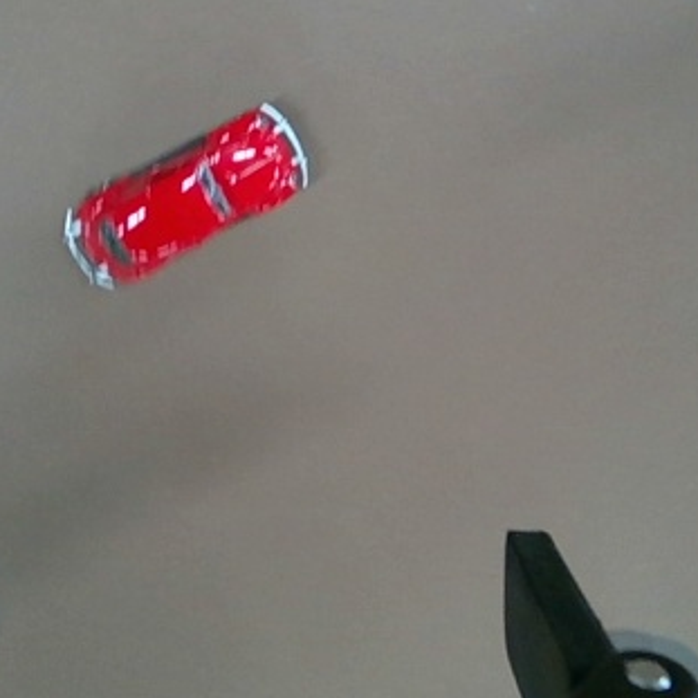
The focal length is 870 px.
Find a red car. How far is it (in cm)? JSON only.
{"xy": [234, 173], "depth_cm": 39.7}
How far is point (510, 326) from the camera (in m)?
0.446
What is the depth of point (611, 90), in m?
0.420
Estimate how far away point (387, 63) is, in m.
0.410
